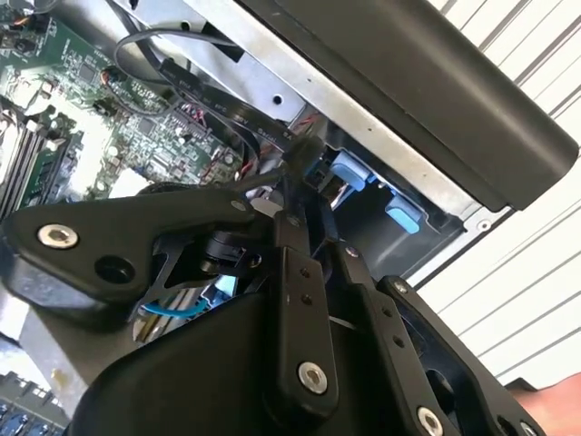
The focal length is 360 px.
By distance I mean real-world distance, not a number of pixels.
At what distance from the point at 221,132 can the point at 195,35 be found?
4.49 inches

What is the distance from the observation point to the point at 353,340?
0.293ft

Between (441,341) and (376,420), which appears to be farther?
(441,341)

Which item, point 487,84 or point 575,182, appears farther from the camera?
point 575,182

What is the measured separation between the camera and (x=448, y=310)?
1.182 feet

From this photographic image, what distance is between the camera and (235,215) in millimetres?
106

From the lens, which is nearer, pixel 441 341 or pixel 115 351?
pixel 115 351

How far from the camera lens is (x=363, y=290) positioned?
0.329 ft

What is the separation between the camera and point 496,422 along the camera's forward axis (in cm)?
7.8

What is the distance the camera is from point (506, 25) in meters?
0.246

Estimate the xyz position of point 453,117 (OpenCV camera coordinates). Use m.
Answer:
(0.059, -0.035, 0.128)

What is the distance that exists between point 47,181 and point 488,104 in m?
0.359

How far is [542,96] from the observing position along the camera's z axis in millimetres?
263

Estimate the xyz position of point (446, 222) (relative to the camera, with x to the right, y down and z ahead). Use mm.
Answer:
(70, 3, 160)

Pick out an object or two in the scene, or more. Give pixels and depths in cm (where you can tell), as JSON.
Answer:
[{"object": "flat black wire", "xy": [226, 113]}, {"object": "motherboard", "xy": [83, 117], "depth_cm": 30.7}]

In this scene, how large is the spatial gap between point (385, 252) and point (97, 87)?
263mm

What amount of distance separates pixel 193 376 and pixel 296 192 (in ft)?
0.304

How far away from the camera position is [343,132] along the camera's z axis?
0.152 meters
